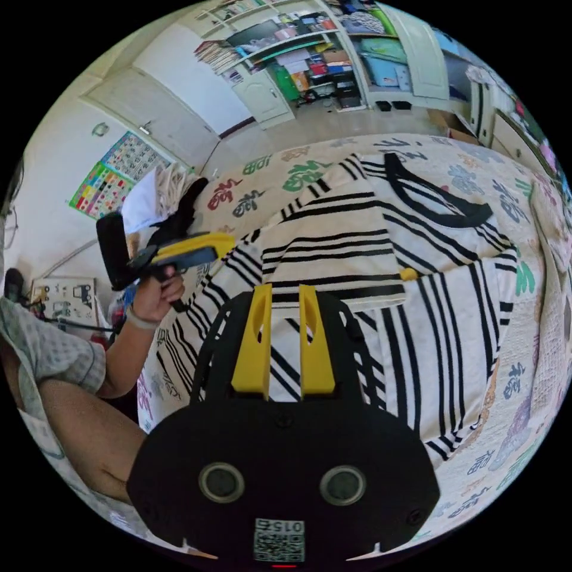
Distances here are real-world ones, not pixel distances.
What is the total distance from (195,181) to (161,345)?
0.51m

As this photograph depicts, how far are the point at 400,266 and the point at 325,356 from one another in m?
0.19

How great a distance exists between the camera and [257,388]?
5.9 cm

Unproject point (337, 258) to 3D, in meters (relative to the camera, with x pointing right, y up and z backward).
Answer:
(0.073, 0.043, -0.224)

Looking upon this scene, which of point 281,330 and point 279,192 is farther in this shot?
point 279,192

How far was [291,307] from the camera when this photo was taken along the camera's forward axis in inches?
8.89

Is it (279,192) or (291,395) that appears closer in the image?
(291,395)

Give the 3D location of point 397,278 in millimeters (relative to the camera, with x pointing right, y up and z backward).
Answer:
(142, 13, -183)

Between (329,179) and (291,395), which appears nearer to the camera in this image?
(291,395)

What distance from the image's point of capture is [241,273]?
287 millimetres

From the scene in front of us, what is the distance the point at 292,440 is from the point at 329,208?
11.23 inches

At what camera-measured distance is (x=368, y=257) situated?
204mm

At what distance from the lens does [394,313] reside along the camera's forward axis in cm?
17.8

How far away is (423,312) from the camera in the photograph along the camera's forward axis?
161 millimetres

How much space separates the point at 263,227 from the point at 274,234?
3.5cm

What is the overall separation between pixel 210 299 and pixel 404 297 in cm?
31.8

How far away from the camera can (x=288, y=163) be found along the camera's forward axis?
0.33 m

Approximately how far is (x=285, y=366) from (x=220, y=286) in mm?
186

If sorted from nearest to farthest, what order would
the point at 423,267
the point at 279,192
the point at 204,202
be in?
1. the point at 423,267
2. the point at 279,192
3. the point at 204,202

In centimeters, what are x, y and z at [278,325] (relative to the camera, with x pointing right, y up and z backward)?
(-0.9, -5.0, -23.3)

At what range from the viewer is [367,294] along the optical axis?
19.3 centimetres

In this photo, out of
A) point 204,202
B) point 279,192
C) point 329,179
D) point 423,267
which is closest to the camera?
point 423,267

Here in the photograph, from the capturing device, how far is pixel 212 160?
5.259ft
